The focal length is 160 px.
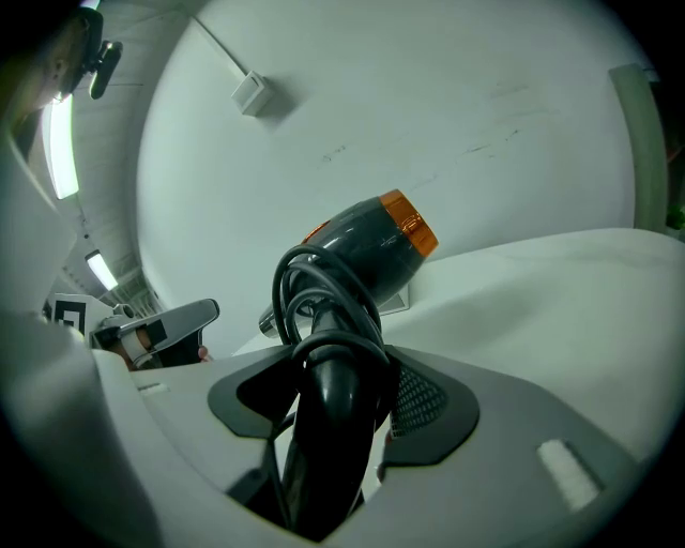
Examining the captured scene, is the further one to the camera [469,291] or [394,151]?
[394,151]

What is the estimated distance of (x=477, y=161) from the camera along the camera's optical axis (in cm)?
22.1

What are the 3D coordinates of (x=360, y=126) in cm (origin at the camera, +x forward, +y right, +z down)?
(25.8, 3.4, -28.4)

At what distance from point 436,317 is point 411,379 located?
0.189m

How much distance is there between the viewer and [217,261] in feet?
2.046

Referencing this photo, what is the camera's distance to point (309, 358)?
3.58 inches

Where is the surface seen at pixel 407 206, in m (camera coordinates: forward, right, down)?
(0.107, 0.046, -0.046)

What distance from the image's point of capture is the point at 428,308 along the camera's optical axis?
0.246 metres

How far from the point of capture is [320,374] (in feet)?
0.274

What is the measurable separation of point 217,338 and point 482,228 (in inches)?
69.19

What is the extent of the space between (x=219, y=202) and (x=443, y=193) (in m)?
0.655

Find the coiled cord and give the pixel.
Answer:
(321, 299)

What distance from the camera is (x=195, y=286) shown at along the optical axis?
87.4 centimetres

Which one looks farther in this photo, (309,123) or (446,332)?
(309,123)

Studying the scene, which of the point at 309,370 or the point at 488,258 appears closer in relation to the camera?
the point at 309,370

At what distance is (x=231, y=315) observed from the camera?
85.6cm

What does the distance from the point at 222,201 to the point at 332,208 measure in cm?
40.3

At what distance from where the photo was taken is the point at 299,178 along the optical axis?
0.348 m
